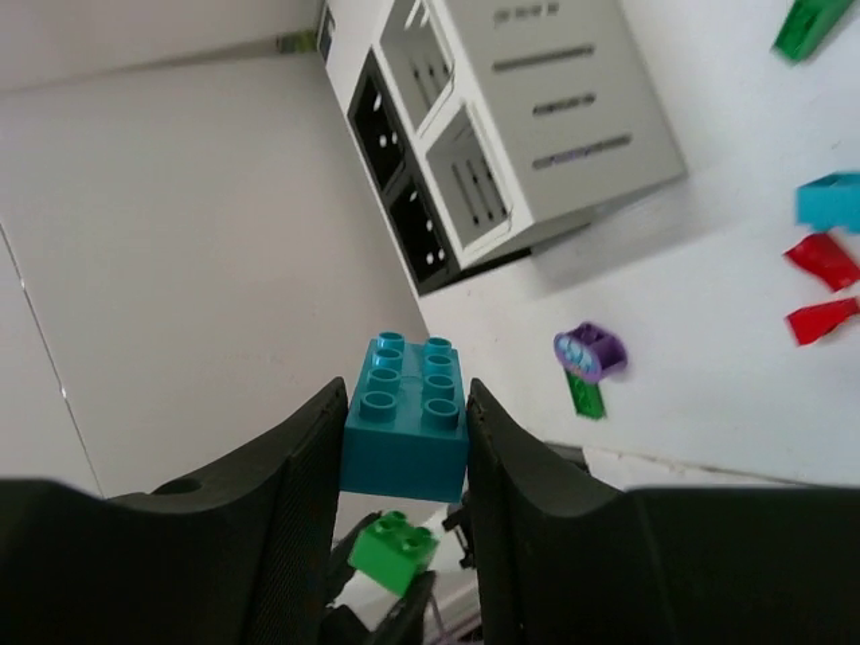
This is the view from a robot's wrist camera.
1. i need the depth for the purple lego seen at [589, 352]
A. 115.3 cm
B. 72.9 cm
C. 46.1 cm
C
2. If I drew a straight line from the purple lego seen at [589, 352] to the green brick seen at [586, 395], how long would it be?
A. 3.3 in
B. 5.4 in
A
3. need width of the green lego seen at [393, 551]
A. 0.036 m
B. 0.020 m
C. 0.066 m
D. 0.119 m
A
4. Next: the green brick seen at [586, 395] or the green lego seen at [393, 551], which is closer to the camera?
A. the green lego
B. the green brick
A
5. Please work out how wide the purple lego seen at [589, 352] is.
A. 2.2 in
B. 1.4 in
A
